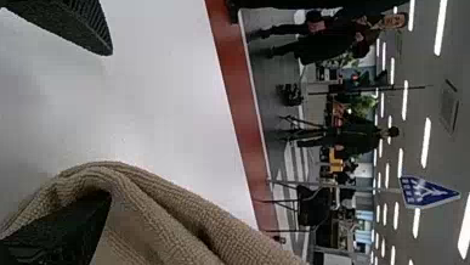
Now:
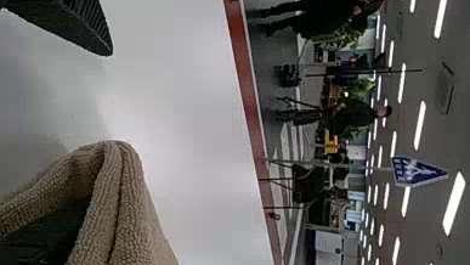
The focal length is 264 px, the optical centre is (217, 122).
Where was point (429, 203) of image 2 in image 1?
[442, 224]
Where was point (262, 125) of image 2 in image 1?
[265, 145]
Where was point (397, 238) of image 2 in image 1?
[410, 261]
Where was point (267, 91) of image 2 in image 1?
[269, 110]
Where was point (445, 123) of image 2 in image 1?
[452, 140]
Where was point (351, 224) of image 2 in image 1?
[361, 245]
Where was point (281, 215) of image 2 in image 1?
[286, 239]
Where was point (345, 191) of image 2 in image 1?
[353, 211]
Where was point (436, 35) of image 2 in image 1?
[437, 53]
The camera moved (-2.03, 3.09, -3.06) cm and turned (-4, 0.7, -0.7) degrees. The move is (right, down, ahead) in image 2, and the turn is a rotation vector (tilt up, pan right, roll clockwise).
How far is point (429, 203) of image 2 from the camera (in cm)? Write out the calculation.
Match in image 1: (442, 224)
Lens distortion: small
Without the rotation = (442, 224) rotated by (4, -0.7, 0.7) degrees = (430, 205)
Disparity in y = 205 − 203 = 2 px, too small to triangulate
Estimated depth ≈ 456.8 cm
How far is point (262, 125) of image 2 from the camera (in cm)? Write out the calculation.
Match in image 1: (265, 145)
Lens distortion: small
Without the rotation = (265, 145) rotated by (4, -0.7, 0.7) degrees = (261, 127)
Disparity in y = 127 − 125 = 2 px, too small to triangulate
Estimated depth ≈ 341.4 cm
